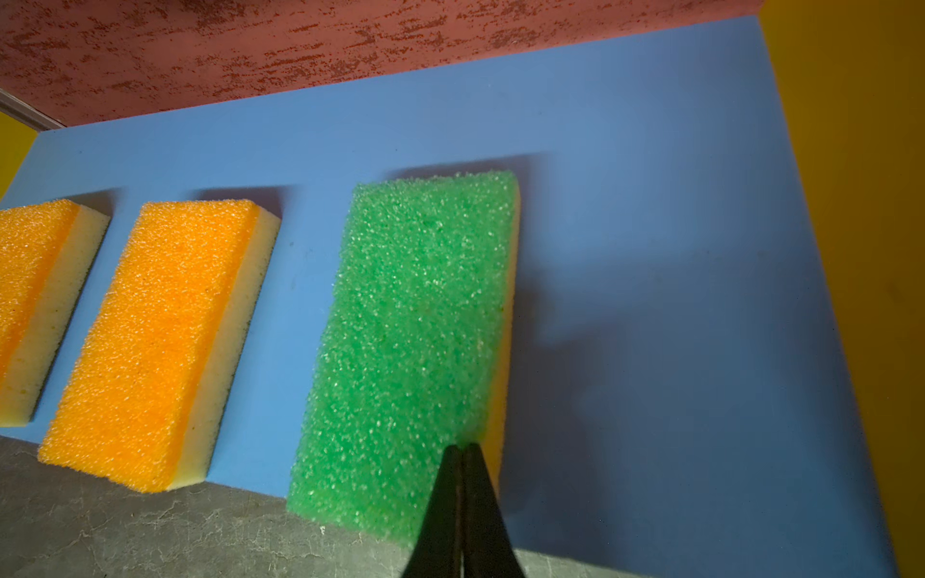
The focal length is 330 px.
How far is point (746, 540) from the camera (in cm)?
9.2
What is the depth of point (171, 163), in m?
0.21
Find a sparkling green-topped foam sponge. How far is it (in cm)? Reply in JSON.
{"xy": [409, 390], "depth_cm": 10.4}
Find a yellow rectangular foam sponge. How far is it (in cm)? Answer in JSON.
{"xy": [133, 430], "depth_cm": 13.0}
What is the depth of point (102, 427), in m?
0.13
